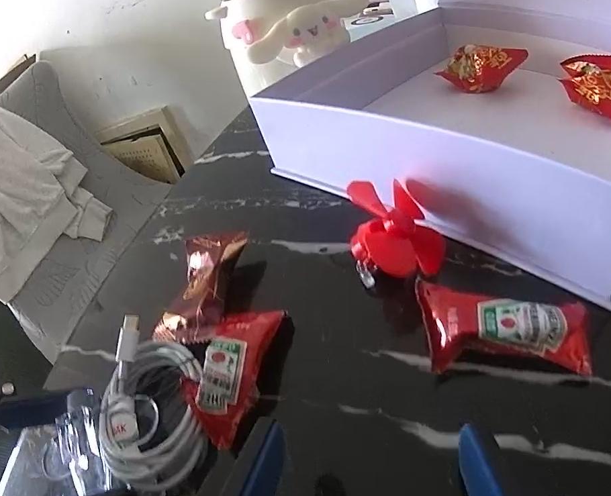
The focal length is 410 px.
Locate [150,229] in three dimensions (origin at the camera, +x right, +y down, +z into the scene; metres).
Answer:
(-0.113, -0.017, 0.287)

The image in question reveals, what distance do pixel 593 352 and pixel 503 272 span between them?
0.053 meters

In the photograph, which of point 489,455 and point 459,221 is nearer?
point 489,455

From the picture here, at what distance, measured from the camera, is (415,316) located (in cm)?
16.2

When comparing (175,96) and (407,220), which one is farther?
(175,96)

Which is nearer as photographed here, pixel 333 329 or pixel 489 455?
pixel 489 455

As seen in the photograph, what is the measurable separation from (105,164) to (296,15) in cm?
71.9

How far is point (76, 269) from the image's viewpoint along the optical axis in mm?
737

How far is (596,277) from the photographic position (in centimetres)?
13.2

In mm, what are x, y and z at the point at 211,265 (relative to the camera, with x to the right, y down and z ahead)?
(-47, 8, 206)

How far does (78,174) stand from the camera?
776 millimetres

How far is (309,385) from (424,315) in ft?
0.171

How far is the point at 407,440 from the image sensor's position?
12.7 cm

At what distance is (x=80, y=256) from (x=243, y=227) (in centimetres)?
66.0

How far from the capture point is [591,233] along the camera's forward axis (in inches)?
4.83

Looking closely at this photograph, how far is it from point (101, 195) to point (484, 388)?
34.07 inches

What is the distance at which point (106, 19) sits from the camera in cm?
71.4

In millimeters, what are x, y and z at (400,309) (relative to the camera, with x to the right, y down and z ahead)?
(39, 25, 167)

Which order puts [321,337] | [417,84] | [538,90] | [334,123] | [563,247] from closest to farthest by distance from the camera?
[563,247], [321,337], [334,123], [538,90], [417,84]

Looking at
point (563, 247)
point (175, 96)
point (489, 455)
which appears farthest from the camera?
point (175, 96)

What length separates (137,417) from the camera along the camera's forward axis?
0.559 feet

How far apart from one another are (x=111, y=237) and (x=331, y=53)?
67.6cm

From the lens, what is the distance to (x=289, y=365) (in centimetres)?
16.6
